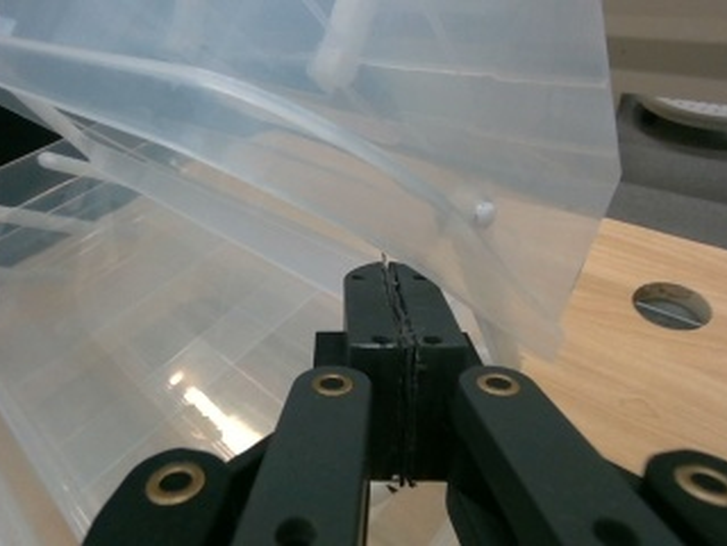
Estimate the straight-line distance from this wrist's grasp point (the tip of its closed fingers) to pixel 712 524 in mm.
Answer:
71

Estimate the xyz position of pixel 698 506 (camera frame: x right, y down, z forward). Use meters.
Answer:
(0.037, 0.026, 0.055)

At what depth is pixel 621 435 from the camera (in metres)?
0.295

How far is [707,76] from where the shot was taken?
1.153 meters

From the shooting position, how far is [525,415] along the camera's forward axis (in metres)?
0.069

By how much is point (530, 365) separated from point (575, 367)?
0.095 ft

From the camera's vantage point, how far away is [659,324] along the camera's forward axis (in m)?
0.354

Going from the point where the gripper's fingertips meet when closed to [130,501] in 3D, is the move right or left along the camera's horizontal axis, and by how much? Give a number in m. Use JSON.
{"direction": "left", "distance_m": 0.031}

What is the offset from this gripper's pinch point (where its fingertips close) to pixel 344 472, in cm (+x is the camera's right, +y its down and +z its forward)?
(-0.7, 1.6, -5.6)

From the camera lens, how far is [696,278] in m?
0.382

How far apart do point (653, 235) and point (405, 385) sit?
41.9 cm

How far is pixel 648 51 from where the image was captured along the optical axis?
1.200 meters

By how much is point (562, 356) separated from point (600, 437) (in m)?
0.063

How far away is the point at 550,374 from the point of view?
0.334 m

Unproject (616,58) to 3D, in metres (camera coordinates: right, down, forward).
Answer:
(0.633, -0.537, 1.251)

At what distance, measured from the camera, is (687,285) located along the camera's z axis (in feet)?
1.242

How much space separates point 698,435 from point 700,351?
6.7 centimetres

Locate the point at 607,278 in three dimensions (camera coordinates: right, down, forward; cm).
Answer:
(19.2, 0.4, 39.5)

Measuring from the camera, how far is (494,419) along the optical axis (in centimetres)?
6.7

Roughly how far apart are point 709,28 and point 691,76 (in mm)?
103

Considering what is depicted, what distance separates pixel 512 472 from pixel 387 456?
32 mm
